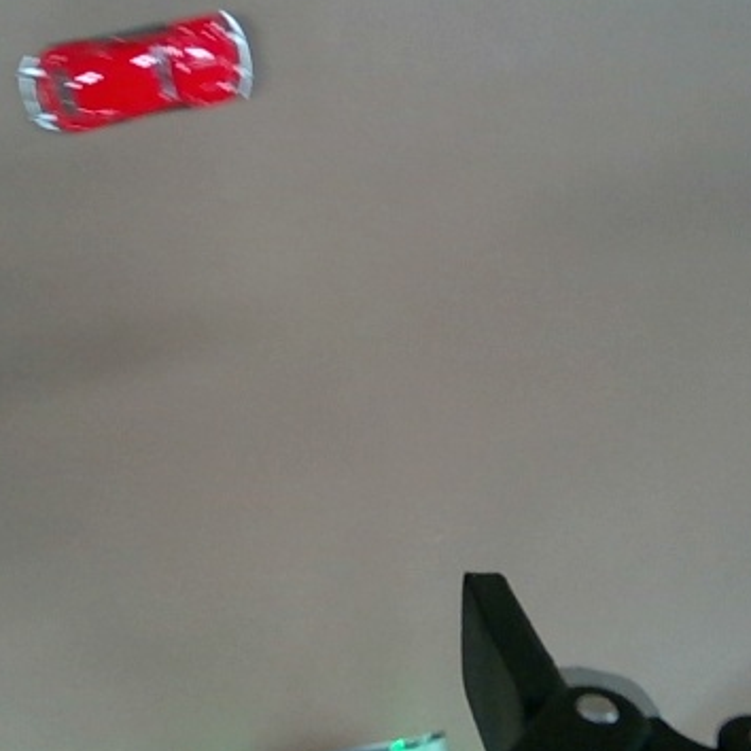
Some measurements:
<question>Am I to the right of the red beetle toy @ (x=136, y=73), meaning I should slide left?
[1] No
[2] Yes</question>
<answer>2</answer>
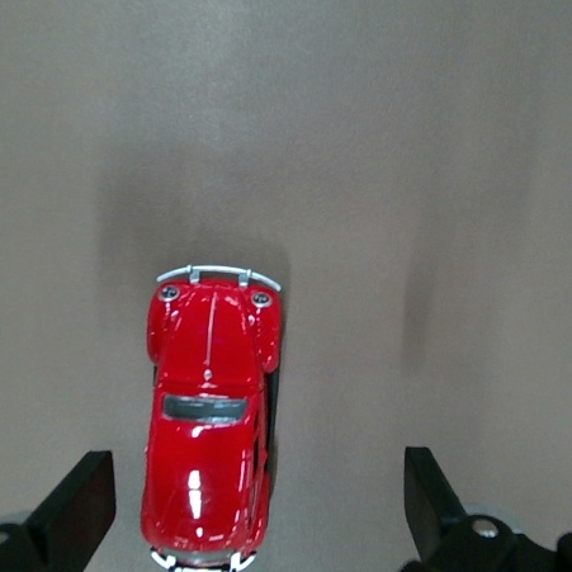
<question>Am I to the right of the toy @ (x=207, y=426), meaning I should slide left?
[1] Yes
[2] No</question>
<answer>1</answer>
